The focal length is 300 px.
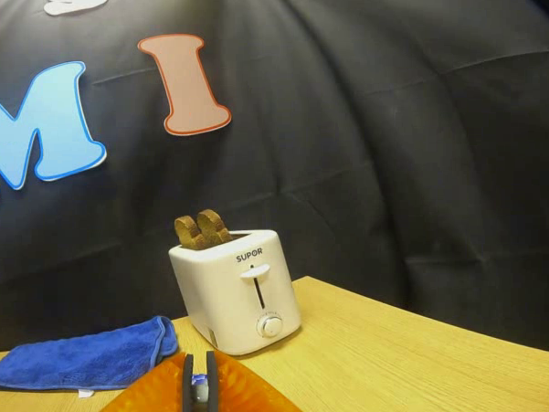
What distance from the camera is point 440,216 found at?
1.679 feet

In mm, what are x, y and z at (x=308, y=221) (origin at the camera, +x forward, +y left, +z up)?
(630, -74, -37)

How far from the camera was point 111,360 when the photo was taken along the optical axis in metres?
0.286

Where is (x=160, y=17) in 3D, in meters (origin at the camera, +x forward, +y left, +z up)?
(0.581, 0.246, 0.574)

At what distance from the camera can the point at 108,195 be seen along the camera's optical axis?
0.476m

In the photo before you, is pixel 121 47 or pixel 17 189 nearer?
pixel 17 189

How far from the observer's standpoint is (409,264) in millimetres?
573

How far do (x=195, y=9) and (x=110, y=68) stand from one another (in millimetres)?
343

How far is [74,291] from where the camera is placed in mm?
427

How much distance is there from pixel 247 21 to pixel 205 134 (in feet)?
1.428

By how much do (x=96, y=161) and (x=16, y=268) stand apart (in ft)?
0.944

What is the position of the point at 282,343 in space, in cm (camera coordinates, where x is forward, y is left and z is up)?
(32.5, -1.9, -18.7)

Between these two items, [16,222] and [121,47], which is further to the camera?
[121,47]

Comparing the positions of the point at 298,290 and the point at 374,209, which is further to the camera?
the point at 374,209

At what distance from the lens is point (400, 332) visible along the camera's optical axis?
27.7cm

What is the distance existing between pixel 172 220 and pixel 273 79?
0.440 metres

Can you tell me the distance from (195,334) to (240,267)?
0.661 ft

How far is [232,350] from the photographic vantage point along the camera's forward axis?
0.996 ft

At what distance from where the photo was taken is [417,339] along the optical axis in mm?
251

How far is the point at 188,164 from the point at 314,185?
27.0 centimetres

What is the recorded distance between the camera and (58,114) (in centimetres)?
44.2
